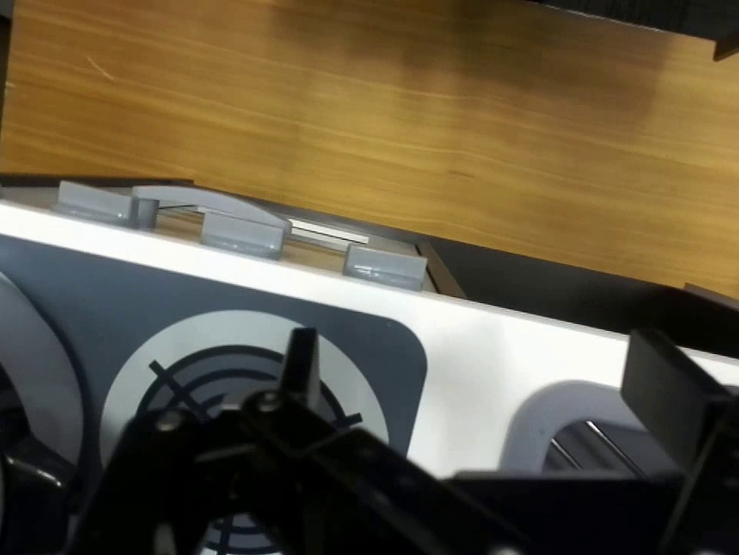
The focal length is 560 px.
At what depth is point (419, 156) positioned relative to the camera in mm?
713

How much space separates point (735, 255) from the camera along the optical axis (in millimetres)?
718

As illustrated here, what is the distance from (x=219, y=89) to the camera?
0.710m

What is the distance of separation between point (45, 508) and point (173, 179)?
0.554 meters

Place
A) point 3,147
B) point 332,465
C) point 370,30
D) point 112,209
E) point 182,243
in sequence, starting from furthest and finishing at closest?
1. point 3,147
2. point 370,30
3. point 112,209
4. point 182,243
5. point 332,465

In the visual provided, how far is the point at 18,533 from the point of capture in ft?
0.589

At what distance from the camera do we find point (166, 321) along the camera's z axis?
0.725 feet

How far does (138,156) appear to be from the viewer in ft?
2.391

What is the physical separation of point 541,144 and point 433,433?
56.4cm

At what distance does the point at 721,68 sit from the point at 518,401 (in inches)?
26.15

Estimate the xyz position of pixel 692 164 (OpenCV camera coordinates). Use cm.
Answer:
(40.1, -14.0, 70.3)

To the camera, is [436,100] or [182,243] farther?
[436,100]

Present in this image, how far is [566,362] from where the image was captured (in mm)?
216

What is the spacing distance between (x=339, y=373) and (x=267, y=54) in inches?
22.99

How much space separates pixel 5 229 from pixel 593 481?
220mm

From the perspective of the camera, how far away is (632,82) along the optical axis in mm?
690

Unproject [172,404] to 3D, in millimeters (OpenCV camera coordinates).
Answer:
(-80, 51, 228)

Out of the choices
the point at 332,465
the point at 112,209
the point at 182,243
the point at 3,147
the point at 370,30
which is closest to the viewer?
the point at 332,465

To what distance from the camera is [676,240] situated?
717mm

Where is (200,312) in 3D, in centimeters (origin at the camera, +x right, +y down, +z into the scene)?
(-6.6, 1.4, 21.9)

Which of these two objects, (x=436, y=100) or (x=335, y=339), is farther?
(x=436, y=100)

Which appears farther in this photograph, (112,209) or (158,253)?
(112,209)

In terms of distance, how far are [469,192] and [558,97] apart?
15.6 cm
